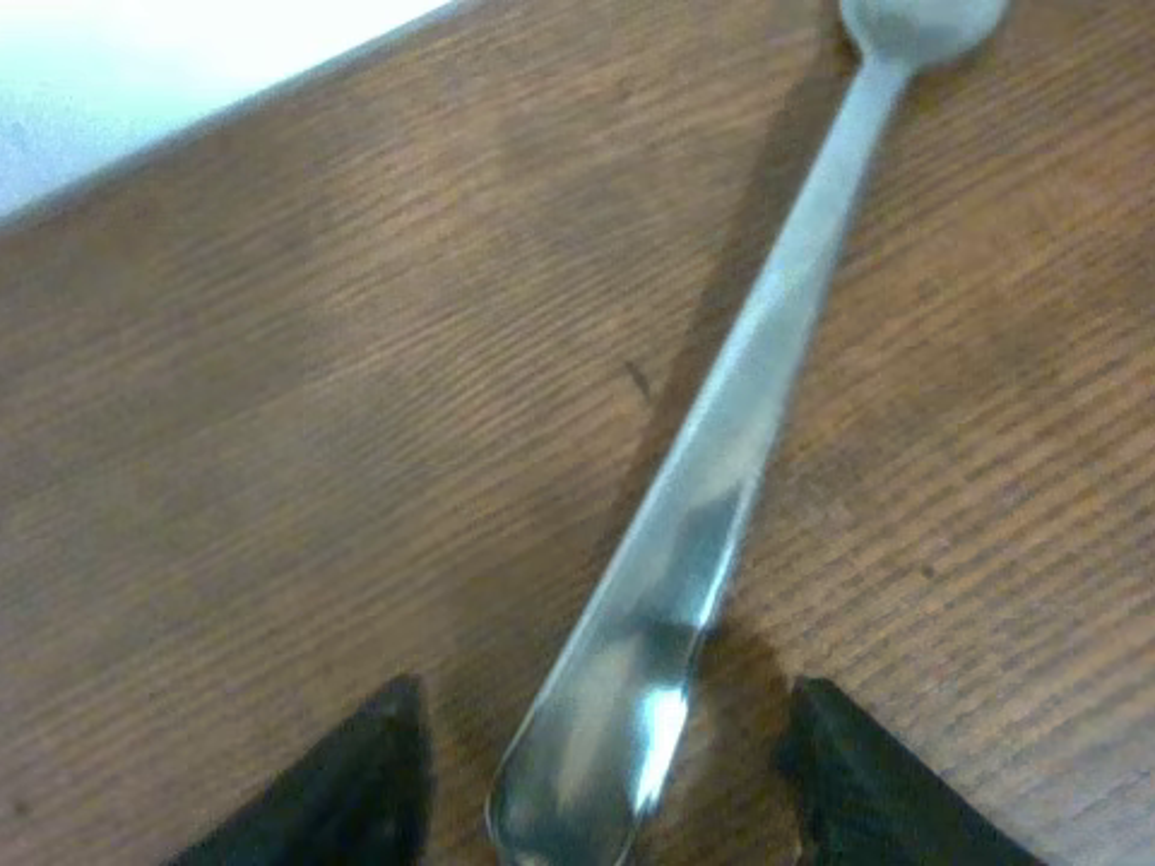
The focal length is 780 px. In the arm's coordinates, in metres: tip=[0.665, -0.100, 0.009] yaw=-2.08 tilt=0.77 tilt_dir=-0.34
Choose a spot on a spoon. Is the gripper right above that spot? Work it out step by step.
Spoon: pixel (593, 749)
Spot straight below the gripper: (609, 715)
Gap right in the picture ≈ -0.001 m
Gap up in the picture ≈ -0.004 m
Picture right, in the arm's axes = (cos(yaw), sin(yaw)) = (cos(-2.08), sin(-2.08)) = (-0.487, -0.873)
Picture up, in the arm's axes = (-sin(yaw), cos(yaw)) = (0.873, -0.487)
Move = gap right × picture right + gap up × picture up = -0.001 × (-0.487, -0.873) + (-0.004) × (0.873, -0.487) = (-0.003, 0.003) m
New position = tip + move = (0.665, -0.100) + (-0.003, 0.003) = (0.662, -0.097) m
Length of the move = √((-0.003)² + 0.003²) = 0.004 m
Lined up (within 0.02 m)? 0.004 < 0.02, so yes
